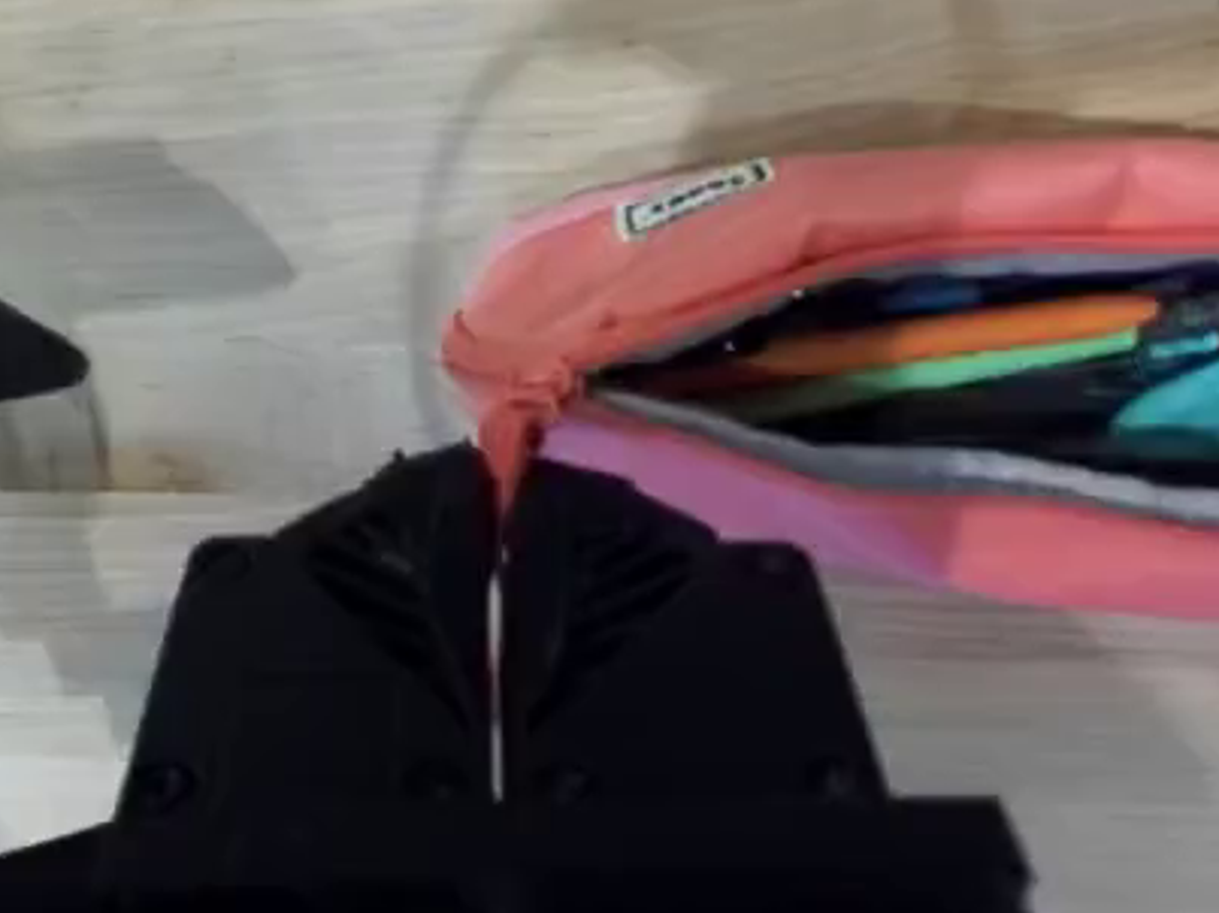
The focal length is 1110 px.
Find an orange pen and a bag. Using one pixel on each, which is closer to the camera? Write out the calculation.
Orange pen: at (1072, 318), depth: about 24.7 cm
Bag: at (1005, 548), depth: about 21.8 cm
Comparison: 21.8 < 24.7
Closer: bag
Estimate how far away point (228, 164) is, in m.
0.316
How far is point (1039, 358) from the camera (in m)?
0.254
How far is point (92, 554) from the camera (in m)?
0.348
